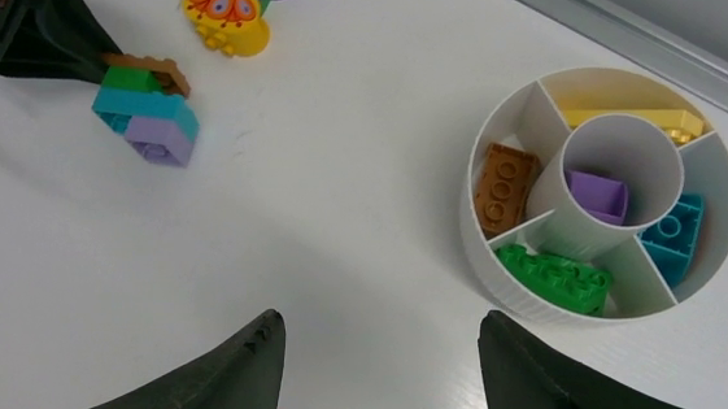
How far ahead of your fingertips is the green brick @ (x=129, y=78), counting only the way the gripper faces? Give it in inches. 9.9 in
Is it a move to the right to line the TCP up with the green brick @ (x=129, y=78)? no
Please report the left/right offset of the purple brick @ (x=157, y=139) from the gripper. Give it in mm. left 156 mm
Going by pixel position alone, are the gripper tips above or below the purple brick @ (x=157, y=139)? below
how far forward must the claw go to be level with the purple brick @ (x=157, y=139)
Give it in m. 0.208 m
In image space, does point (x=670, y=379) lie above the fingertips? no
